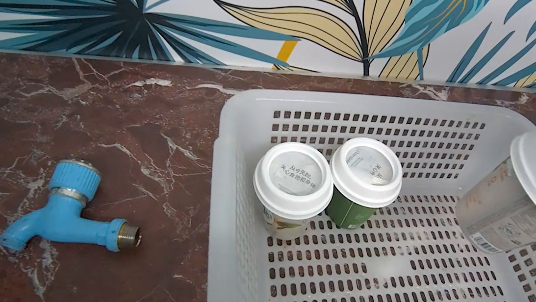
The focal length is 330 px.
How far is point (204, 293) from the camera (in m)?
0.301
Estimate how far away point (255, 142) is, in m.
0.333
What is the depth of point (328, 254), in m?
0.344
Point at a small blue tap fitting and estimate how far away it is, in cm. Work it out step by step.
Pixel: (63, 215)
Edge pixels: (69, 159), (69, 242)
Apparent size = 242 − 159 = 83 px
Actual size ≈ 7.1 cm
Depth = focal length × actual size / apparent size = 330 × 7.1 / 83 = 28.2 cm
